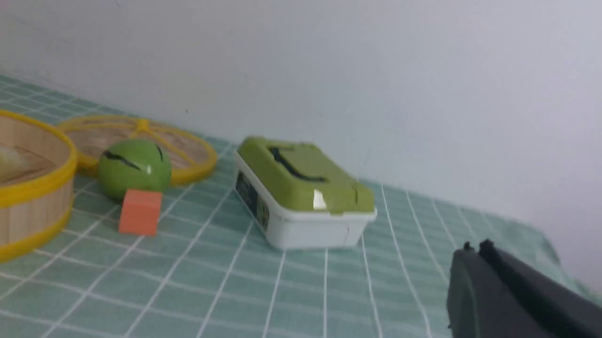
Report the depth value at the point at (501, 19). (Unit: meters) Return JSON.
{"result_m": 0.674}

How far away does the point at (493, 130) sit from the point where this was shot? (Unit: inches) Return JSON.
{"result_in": 29.2}

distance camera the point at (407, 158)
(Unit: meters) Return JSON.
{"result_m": 0.778}

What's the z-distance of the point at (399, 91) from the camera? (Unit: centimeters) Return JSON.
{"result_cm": 73.2}

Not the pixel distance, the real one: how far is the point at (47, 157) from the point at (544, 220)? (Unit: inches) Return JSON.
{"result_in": 31.5}

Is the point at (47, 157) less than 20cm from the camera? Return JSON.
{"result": false}

